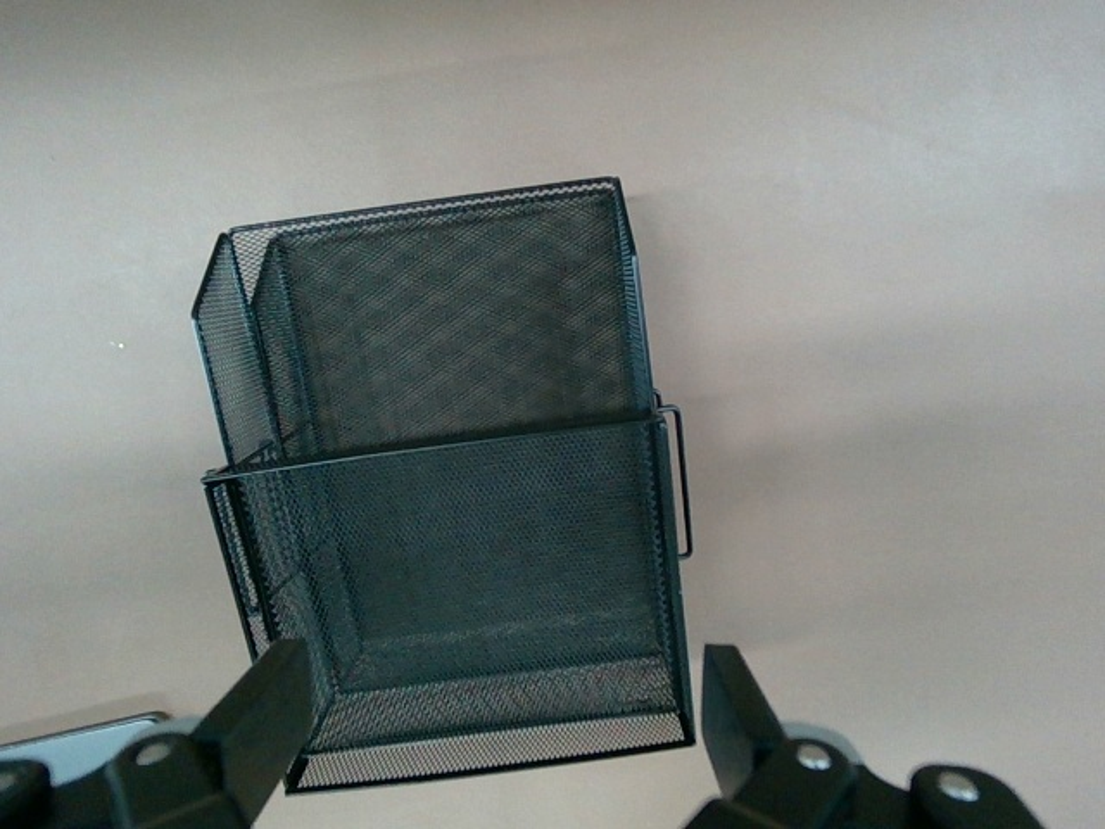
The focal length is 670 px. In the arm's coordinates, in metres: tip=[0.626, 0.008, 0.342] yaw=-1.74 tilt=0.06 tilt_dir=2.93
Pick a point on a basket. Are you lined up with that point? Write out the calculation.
Basket: pixel (442, 493)
Spot straight below the gripper: (538, 418)
Error right in the picture ≈ -0.074 m
Error up in the picture ≈ -0.057 m
Picture right, in the arm's axes = (cos(yaw), sin(yaw)) = (cos(-1.74), sin(-1.74)) = (-0.168, -0.986)
Picture up, in the arm's axes = (-sin(yaw), cos(yaw)) = (0.986, -0.168)
Move = error right × picture right + error up × picture up = -0.074 × (-0.168, -0.986) + (-0.057) × (0.986, -0.168) = (-0.044, 0.083) m
Target = tip + move = (0.626, 0.008) + (-0.044, 0.083) = (0.582, 0.091) m
Distance to move = √((-0.044)² + 0.083²) = 0.094 m
Lined up (within 0.02 m)? 0.094 ≥ 0.02, so no
